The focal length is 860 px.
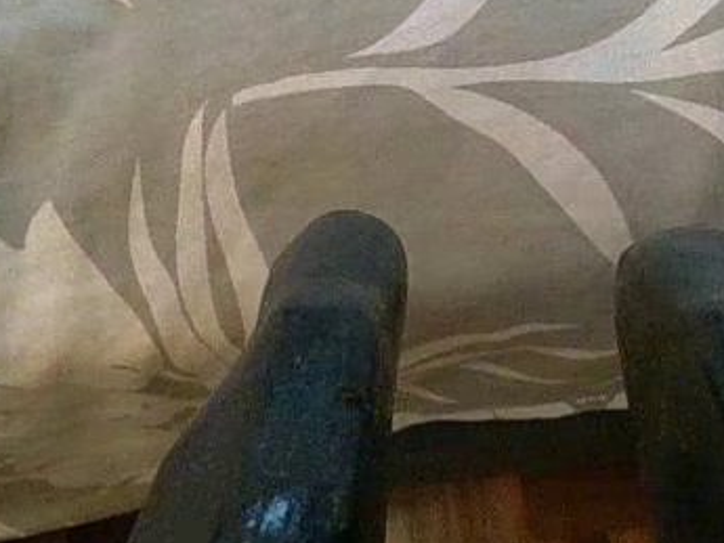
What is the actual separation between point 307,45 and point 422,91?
0.088 feet

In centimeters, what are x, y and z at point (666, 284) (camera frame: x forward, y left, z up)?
(8.6, -3.2, -0.1)

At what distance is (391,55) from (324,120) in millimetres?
20

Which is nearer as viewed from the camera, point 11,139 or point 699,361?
point 699,361

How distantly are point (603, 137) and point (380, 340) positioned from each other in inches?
4.30

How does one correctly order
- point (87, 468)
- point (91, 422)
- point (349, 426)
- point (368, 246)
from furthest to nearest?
point (87, 468)
point (91, 422)
point (368, 246)
point (349, 426)

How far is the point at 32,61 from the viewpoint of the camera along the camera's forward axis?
0.193m

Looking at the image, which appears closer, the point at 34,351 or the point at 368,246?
the point at 368,246

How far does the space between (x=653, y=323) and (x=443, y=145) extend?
0.099 m

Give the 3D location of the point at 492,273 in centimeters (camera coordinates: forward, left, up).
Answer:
(18.3, -2.8, -0.1)

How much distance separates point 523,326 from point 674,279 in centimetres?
11.0

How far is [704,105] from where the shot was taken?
16.3cm

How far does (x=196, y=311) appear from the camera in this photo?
196 millimetres

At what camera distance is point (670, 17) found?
0.163 meters

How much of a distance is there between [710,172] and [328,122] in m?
0.080

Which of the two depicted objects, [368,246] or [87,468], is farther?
[87,468]

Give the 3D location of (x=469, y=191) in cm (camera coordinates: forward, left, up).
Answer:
(17.7, -2.3, 1.7)

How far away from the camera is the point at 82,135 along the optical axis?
19.2 cm

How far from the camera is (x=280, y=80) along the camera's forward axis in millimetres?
181

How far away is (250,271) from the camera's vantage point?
0.190 metres

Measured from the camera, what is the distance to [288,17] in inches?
7.12

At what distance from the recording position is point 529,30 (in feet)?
0.557

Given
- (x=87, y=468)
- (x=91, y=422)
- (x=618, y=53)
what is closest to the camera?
(x=618, y=53)
